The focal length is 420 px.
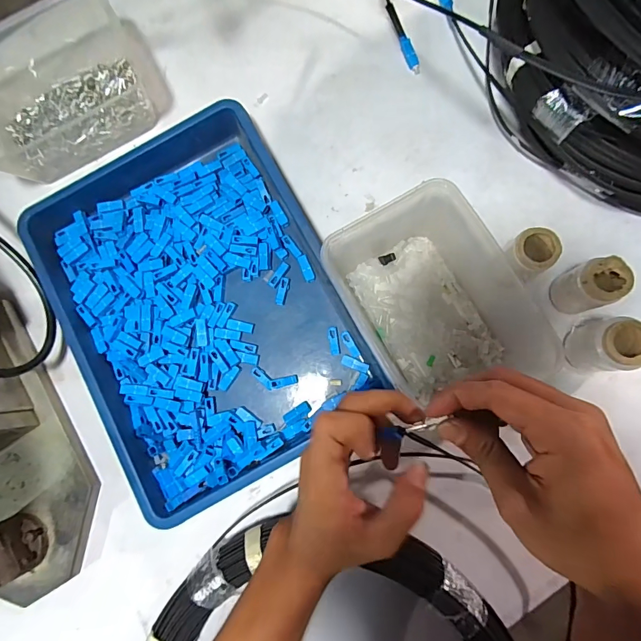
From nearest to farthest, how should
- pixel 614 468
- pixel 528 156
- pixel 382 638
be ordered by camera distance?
pixel 614 468 → pixel 382 638 → pixel 528 156

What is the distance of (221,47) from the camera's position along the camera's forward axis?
0.439 metres

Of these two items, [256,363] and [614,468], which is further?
[256,363]

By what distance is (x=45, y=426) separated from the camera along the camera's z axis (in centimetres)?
38.0

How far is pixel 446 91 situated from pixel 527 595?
45.7 cm

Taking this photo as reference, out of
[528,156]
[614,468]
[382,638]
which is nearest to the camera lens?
[614,468]

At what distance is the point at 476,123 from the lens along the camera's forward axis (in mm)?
404

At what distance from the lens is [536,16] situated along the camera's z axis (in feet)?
1.001

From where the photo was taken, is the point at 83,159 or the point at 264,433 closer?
the point at 264,433

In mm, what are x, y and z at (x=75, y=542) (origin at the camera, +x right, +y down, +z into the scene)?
(-215, 195, 368)

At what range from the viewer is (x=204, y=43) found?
0.441 metres

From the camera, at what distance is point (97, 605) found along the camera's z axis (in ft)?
1.216

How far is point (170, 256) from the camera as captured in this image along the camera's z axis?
0.394 m

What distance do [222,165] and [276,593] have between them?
367mm

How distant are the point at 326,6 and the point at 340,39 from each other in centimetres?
4.1

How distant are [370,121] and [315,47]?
0.331 feet

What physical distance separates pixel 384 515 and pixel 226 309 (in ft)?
0.753

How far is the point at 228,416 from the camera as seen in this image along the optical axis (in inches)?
14.62

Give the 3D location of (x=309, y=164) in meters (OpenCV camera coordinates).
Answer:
(-0.011, -0.154, 0.414)

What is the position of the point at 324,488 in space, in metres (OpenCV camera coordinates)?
(0.002, 0.098, 0.244)

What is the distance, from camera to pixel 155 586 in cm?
36.6

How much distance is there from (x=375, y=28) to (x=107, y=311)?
0.383 meters
